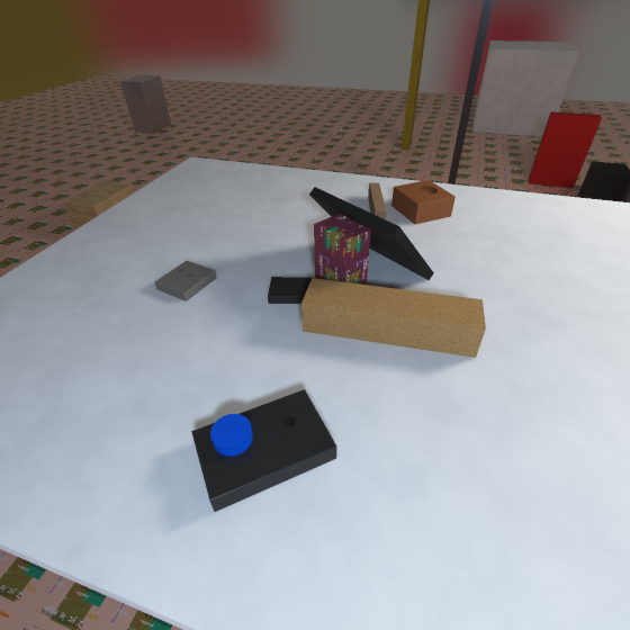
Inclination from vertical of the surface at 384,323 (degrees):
0
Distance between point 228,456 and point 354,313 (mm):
225
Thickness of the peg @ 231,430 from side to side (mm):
39
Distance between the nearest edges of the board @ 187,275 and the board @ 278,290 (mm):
92
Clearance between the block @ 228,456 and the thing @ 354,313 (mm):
112
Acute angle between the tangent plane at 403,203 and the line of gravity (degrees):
1
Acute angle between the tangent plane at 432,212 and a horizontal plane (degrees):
90
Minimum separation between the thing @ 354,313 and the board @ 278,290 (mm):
6
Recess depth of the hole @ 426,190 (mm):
8
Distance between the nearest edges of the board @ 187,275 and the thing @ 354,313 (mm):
171
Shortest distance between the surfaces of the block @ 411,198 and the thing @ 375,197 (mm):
24
